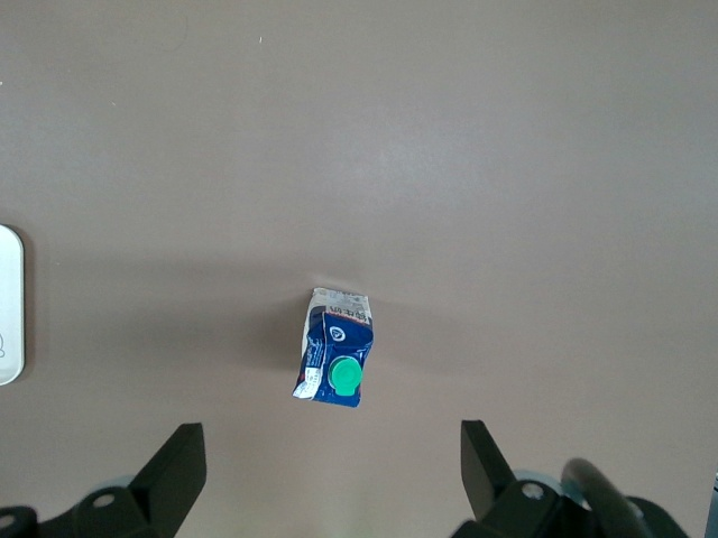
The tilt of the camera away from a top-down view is 9 deg.
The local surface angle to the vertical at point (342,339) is 30 deg.
